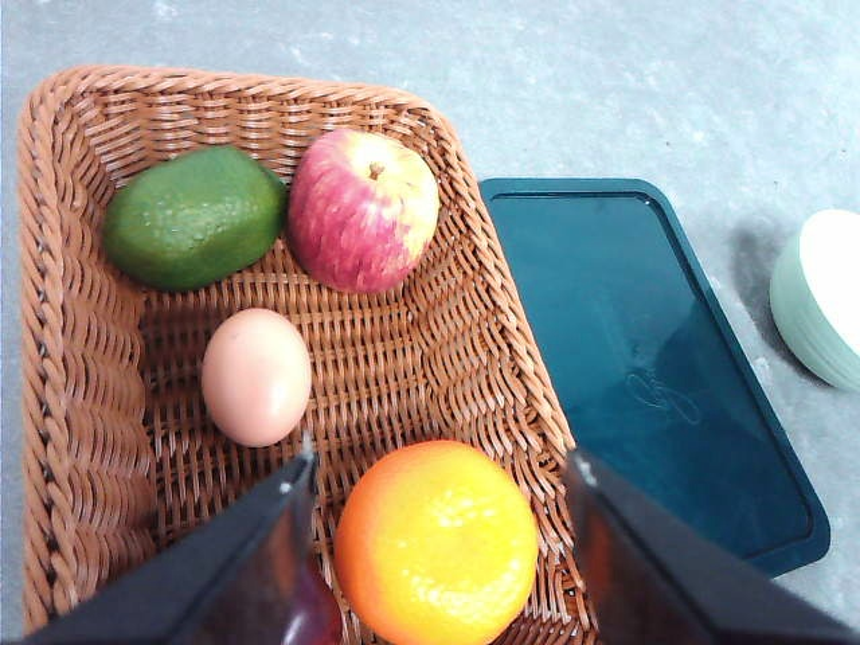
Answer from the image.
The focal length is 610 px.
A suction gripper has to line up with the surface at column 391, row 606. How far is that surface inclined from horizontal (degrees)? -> 45
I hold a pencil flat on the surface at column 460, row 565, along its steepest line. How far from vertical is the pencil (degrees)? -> 83
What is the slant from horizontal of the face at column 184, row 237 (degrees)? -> 45
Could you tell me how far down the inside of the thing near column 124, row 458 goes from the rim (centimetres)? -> 5
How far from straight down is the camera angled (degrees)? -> 34
